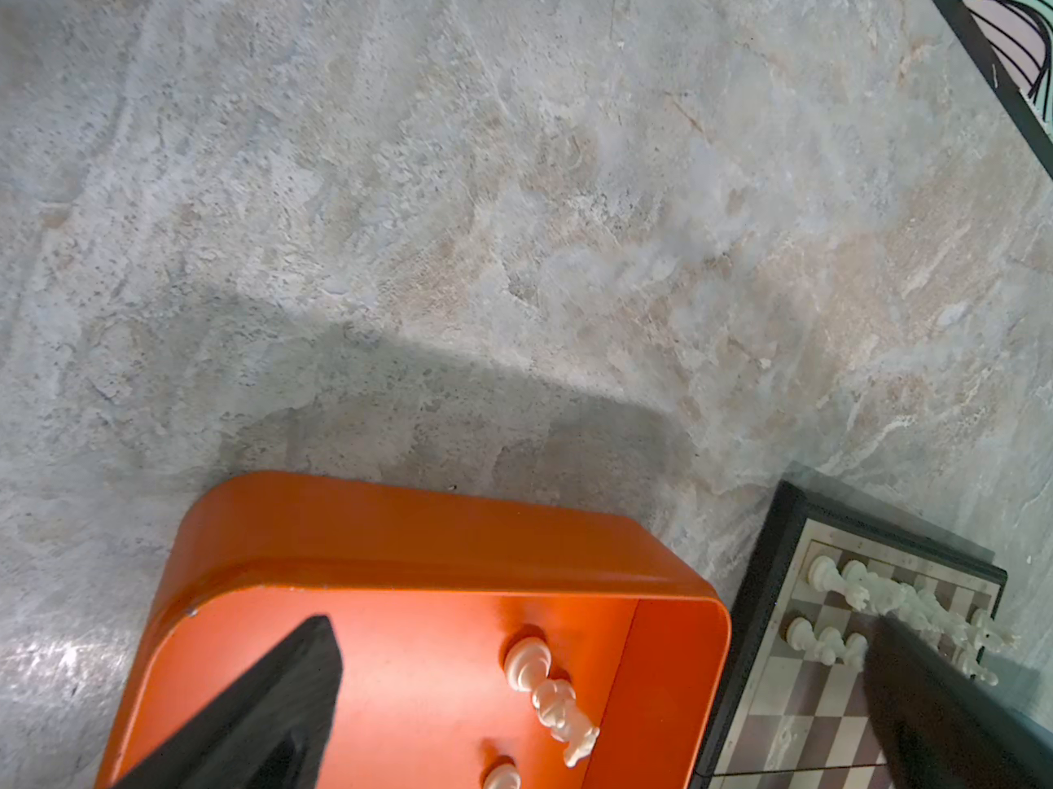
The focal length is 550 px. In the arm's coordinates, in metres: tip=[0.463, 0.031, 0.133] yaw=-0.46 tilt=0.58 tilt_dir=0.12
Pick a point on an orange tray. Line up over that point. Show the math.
Orange tray: at (435, 576)
Going straight down, the gripper lands at: (429, 426)
Gap right in the picture ≈ -0.013 m
Gap up in the picture ≈ -0.021 m
Picture right, in the arm's axes = (cos(yaw), sin(yaw)) = (cos(-0.46), sin(-0.46)) = (0.896, -0.444)
Picture up, in the arm's axes = (-sin(yaw), cos(yaw)) = (0.444, 0.896)
Move = gap right * picture right + gap up * picture up = -0.013 * (0.896, -0.444) + (-0.021) * (0.444, 0.896) = (-0.021, -0.013) m
Goal = tip + move = (0.463, 0.031) + (-0.021, -0.013) = (0.442, 0.018) m
Distance to move = sqrt((-0.021)^2 + (-0.013)^2) = 0.025 m
Already lined up (within 0.02 m)? 0.025 >= 0.02, so no
